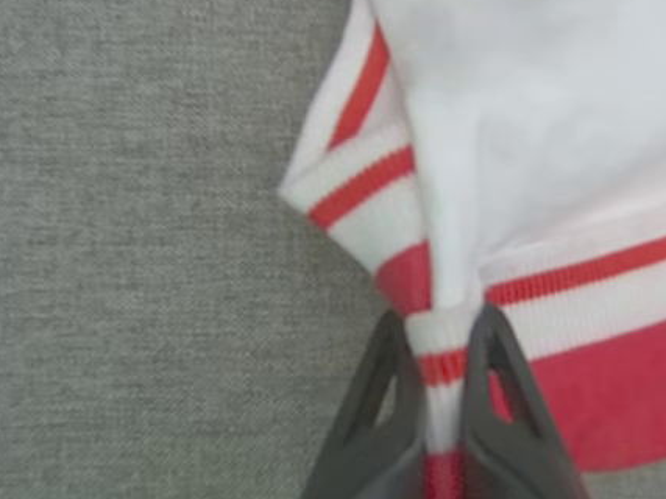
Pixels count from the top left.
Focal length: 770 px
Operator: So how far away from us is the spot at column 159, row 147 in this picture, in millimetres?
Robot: 147 millimetres
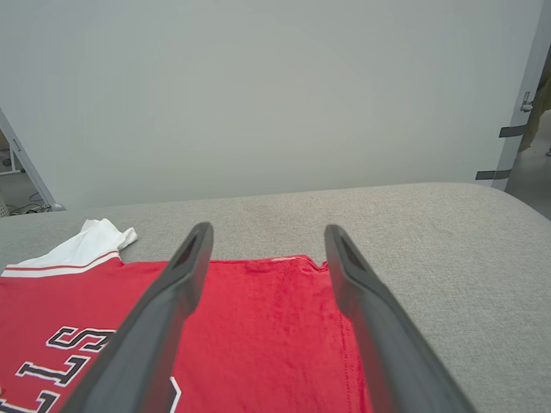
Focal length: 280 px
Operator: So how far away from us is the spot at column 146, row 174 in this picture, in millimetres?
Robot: 720 millimetres
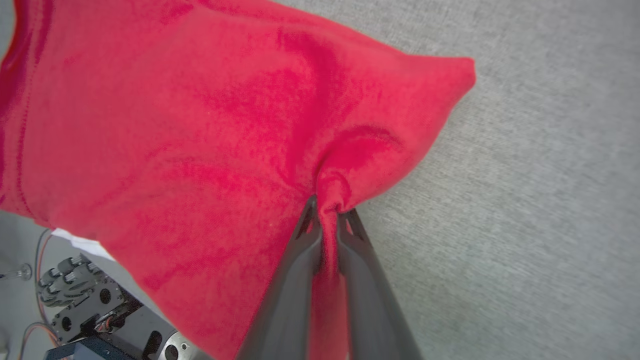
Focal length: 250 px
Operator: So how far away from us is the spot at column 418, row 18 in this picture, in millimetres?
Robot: 113 millimetres
